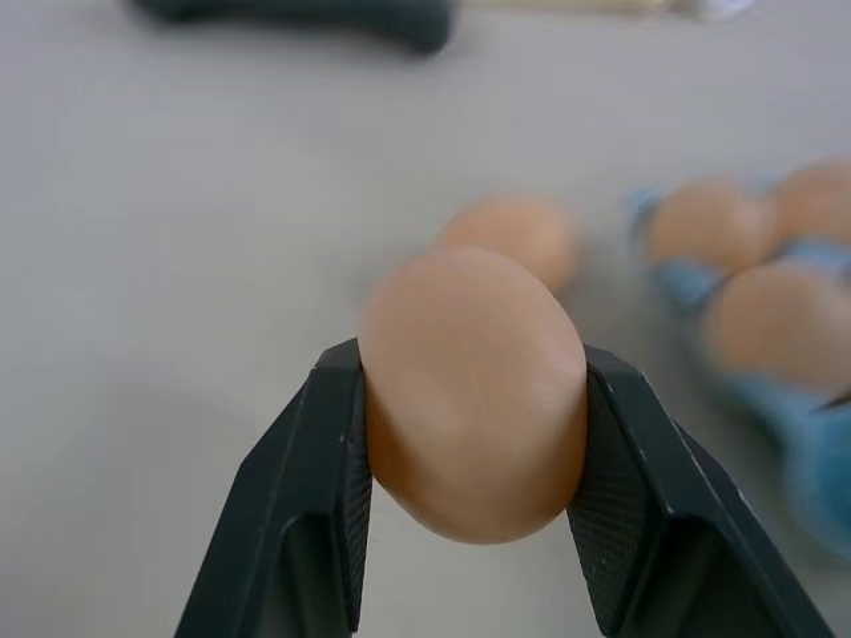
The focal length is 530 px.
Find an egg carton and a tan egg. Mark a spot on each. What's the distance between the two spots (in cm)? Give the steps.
Egg carton: pixel (811, 428), depth ≈ 13.2 cm
Tan egg: pixel (474, 352), depth ≈ 7.6 cm
Offset in the image plane ≈ 9.4 cm
Depth offset = 13.2 − 7.6 = 5.6 cm
Distance = √(offset in the image plane² + depth offset²) = √(9.4² + 5.6²) = 10.9 cm
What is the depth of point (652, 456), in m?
0.064
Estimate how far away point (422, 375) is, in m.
0.075
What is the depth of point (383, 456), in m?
0.078
